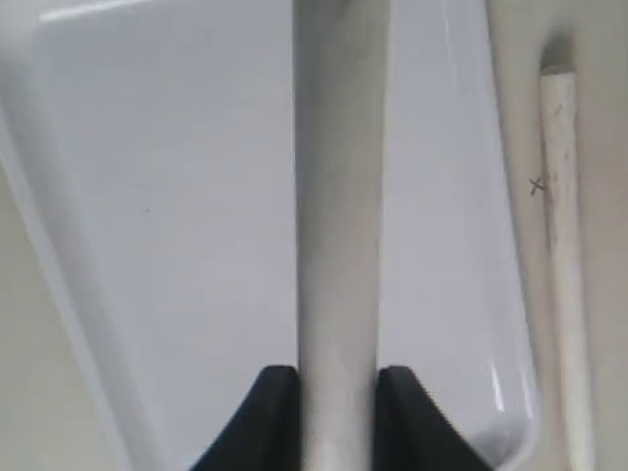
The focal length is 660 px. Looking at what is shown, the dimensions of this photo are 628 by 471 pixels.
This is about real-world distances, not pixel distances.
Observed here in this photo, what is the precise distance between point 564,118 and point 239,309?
16.4 centimetres

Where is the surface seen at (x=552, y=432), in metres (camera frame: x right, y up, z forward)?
(0.122, -0.101, 0.338)

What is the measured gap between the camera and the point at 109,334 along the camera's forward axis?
0.941 ft

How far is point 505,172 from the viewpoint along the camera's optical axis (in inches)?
11.51

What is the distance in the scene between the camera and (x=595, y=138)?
0.974ft

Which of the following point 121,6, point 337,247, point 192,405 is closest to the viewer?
point 337,247

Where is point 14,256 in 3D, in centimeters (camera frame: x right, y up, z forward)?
(-12.1, -0.9, 27.2)

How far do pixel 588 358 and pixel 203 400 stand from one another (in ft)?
0.619

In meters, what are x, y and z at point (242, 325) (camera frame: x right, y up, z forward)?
(-0.032, -0.040, 0.295)

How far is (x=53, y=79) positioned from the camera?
255mm

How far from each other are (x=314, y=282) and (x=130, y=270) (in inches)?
7.21

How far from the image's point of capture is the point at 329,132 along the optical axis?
105 mm

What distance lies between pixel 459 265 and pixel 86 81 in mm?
176

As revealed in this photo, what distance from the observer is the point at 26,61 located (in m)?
0.251

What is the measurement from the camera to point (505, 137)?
290 millimetres

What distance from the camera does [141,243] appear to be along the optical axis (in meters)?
0.278

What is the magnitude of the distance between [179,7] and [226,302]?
0.122m

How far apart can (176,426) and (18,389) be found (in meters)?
0.069

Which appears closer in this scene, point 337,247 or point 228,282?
point 337,247

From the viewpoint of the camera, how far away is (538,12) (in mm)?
277

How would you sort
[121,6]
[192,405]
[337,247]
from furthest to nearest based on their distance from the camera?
1. [192,405]
2. [121,6]
3. [337,247]
